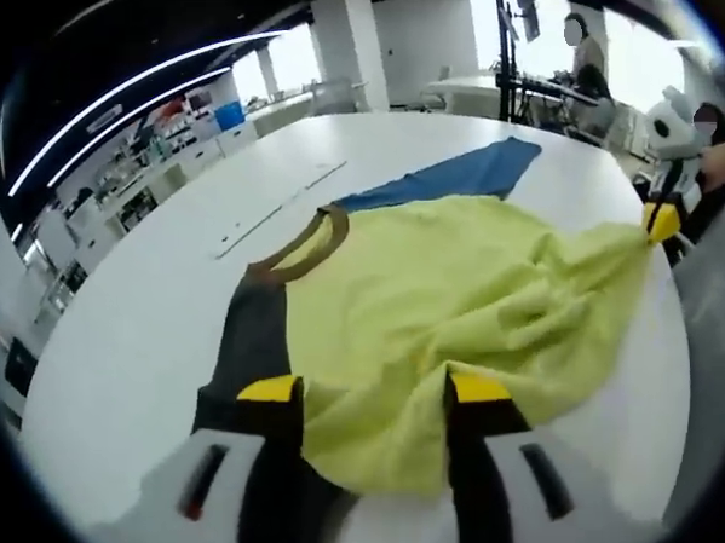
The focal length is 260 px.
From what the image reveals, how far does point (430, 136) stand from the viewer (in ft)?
1.62

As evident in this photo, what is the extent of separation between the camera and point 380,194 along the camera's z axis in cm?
33.0

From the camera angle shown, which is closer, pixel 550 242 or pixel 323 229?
pixel 550 242

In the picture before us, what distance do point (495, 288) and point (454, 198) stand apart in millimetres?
152

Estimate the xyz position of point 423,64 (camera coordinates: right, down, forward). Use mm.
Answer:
(1074, -3828, 3464)

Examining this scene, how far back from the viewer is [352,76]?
326.4cm

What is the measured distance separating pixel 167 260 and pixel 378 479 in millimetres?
445

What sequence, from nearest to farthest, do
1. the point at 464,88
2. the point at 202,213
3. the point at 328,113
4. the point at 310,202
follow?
1. the point at 310,202
2. the point at 202,213
3. the point at 464,88
4. the point at 328,113

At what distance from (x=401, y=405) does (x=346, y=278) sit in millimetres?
126

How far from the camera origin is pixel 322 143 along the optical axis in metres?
0.58

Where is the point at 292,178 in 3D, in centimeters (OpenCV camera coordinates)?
(-13.2, -17.4, 44.4)

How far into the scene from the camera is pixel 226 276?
279 mm

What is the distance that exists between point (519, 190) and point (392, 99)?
518.5cm

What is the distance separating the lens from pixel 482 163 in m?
0.36

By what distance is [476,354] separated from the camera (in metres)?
0.14

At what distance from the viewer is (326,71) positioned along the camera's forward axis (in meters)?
3.38

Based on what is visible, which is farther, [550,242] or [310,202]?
[310,202]

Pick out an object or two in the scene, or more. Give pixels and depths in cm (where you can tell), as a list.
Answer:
- white table (131, 327)
- yellow shirt (458, 301): 17.3 cm
